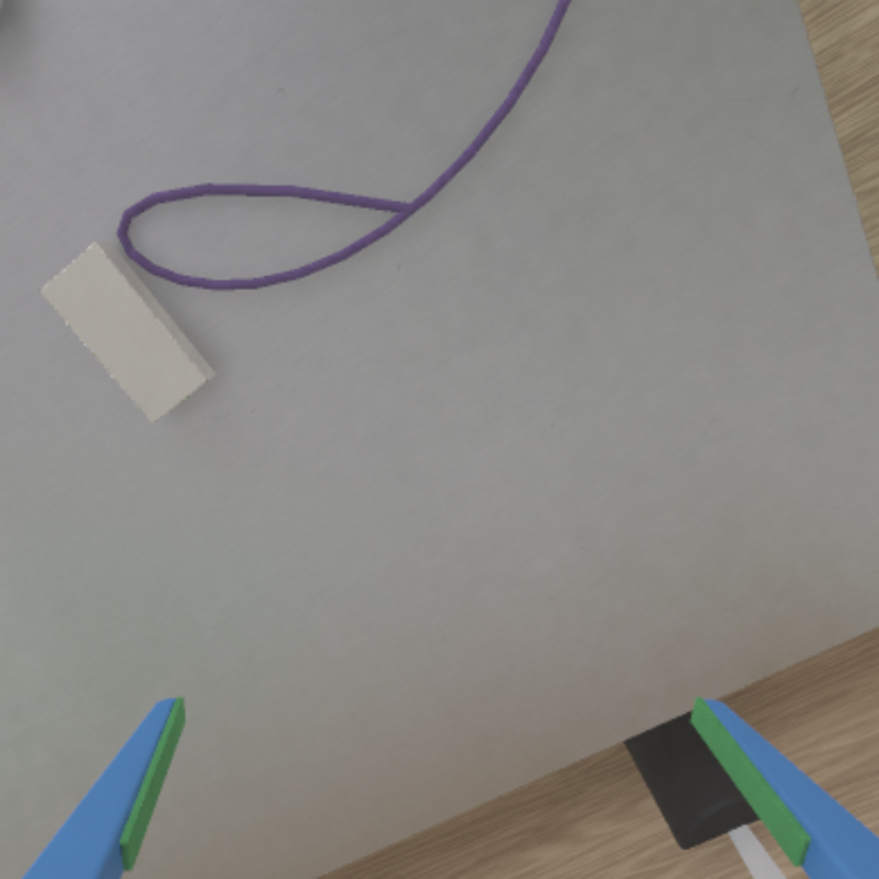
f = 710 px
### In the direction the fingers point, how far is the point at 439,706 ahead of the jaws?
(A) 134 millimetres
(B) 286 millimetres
B

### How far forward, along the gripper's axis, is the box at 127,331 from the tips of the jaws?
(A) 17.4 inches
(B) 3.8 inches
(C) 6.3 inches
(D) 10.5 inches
D

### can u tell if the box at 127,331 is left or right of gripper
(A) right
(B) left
B

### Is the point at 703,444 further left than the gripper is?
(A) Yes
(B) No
B

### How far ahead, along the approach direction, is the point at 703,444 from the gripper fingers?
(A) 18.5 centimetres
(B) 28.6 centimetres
B

